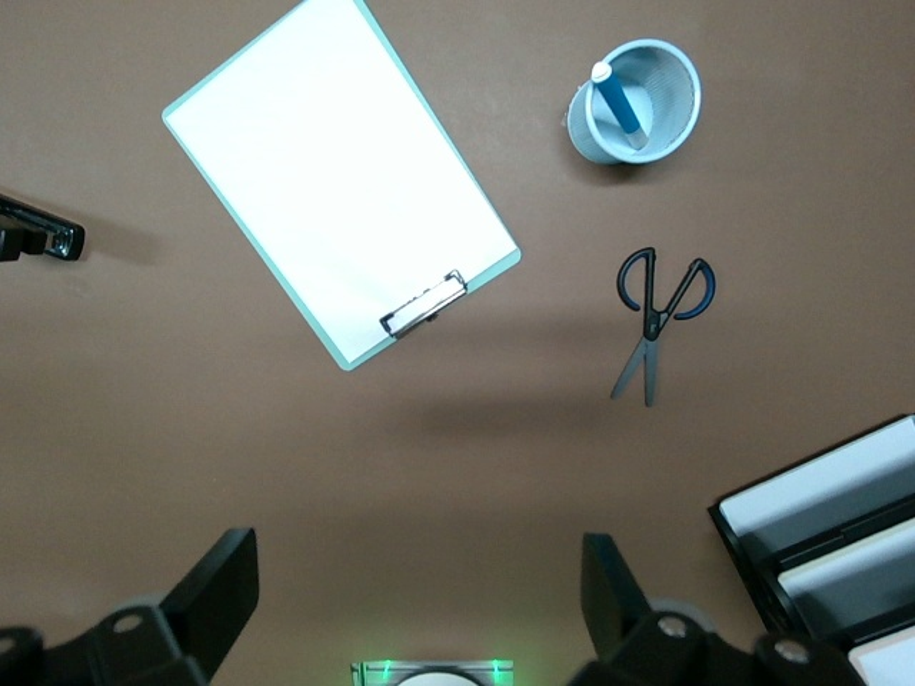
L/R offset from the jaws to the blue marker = right 0.121 m
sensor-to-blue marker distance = 0.409 m
